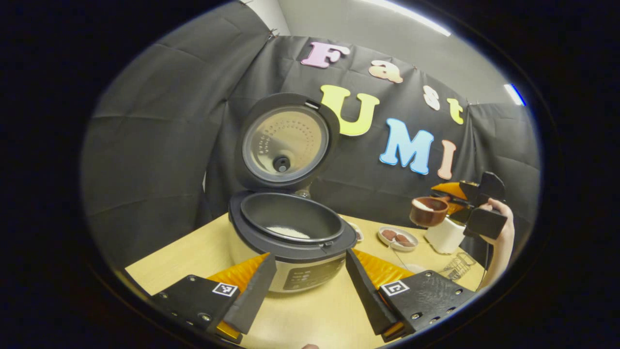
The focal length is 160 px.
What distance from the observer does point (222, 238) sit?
34.6cm

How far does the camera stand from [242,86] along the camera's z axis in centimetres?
72.5

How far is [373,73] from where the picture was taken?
0.723 meters

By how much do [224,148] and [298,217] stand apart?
25.81 inches

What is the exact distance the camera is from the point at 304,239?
22.2 cm

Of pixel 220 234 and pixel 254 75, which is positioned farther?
pixel 254 75

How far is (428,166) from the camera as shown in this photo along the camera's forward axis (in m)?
0.786

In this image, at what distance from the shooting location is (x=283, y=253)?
0.601 feet

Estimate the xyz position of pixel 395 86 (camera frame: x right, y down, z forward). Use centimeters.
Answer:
(54.6, -66.5, 71.2)

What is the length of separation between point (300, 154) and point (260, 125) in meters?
0.146

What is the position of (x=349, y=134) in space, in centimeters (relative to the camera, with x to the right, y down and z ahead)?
(21.4, -27.0, 79.6)

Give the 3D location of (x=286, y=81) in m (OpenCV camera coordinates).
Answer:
(-0.147, -0.668, 0.761)

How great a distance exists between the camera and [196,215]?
697 millimetres

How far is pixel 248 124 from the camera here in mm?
272

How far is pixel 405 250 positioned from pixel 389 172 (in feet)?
1.676

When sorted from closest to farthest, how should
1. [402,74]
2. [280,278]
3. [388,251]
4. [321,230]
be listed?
1. [280,278]
2. [321,230]
3. [388,251]
4. [402,74]

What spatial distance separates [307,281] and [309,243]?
0.080 metres

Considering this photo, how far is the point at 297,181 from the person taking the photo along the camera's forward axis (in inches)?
17.15

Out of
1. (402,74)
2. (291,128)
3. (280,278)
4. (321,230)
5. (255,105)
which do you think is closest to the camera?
(280,278)

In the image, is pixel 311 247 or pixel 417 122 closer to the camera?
pixel 311 247

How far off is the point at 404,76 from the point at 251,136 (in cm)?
109.1

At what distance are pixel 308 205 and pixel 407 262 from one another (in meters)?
0.445

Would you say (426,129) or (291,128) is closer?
(291,128)
